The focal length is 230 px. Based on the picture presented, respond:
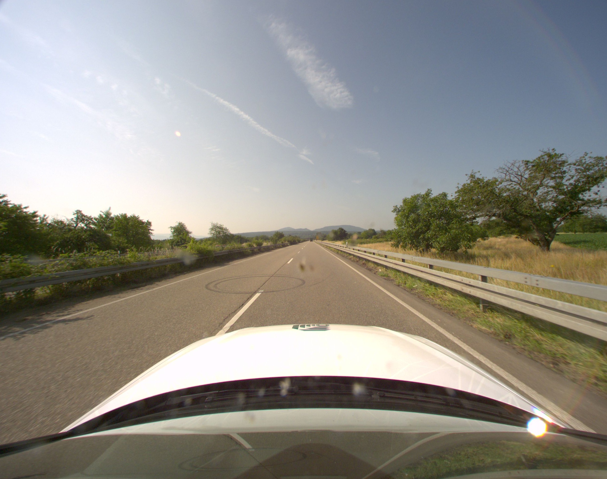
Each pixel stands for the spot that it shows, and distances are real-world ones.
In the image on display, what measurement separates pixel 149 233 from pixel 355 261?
4104 centimetres

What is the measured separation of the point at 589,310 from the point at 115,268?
1152 centimetres

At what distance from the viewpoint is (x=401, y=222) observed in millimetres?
24267

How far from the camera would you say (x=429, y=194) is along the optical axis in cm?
2375

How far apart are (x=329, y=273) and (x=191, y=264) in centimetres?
844

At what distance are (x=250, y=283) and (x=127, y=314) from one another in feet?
12.2

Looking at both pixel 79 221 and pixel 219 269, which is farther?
pixel 79 221

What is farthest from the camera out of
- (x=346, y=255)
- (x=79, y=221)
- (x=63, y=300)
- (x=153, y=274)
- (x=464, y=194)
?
(x=79, y=221)

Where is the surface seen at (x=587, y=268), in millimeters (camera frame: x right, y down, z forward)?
(14384, 1564, 11678)

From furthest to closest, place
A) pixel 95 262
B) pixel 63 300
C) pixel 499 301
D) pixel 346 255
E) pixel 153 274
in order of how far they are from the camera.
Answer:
pixel 346 255
pixel 153 274
pixel 95 262
pixel 63 300
pixel 499 301

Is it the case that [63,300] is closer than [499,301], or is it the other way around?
[499,301]

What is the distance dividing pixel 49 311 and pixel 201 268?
8.43 m

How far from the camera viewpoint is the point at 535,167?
19.6m

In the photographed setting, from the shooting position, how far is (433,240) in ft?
67.6

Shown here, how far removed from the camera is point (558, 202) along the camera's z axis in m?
22.7

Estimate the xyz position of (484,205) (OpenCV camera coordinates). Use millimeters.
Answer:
(17366, -3152, 22365)

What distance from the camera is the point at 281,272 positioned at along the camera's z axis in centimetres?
1066

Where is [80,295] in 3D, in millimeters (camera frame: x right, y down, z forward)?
(-7020, 1739, 7032)

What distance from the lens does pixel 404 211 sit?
74.4 ft

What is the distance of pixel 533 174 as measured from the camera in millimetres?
19851

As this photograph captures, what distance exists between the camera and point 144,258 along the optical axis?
972 cm

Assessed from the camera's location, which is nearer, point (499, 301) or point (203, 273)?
point (499, 301)

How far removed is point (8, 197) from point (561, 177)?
160 ft
